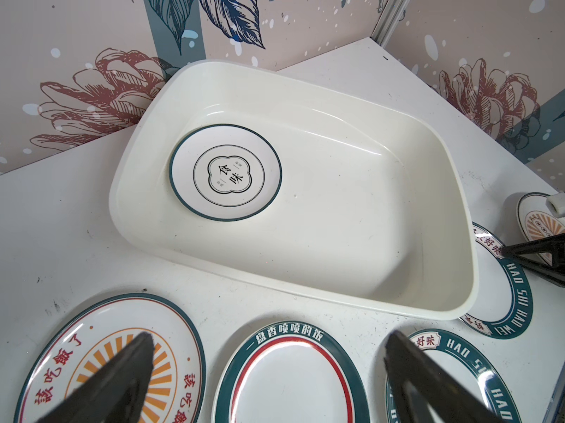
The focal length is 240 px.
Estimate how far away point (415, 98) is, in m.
0.597
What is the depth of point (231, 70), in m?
0.405
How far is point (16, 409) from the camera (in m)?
0.233
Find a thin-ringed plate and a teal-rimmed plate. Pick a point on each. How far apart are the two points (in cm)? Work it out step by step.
Thin-ringed plate: pixel (290, 378), depth ≈ 28.9 cm
Teal-rimmed plate: pixel (459, 359), depth ≈ 33.1 cm
Difference in the image plane ≈ 23.9 cm
Depth difference = 33.1 - 28.9 = 4.2 cm
Distance = sqrt(difference in the image plane^2 + depth difference^2) = sqrt(23.9^2 + 4.2^2) = 24.3 cm
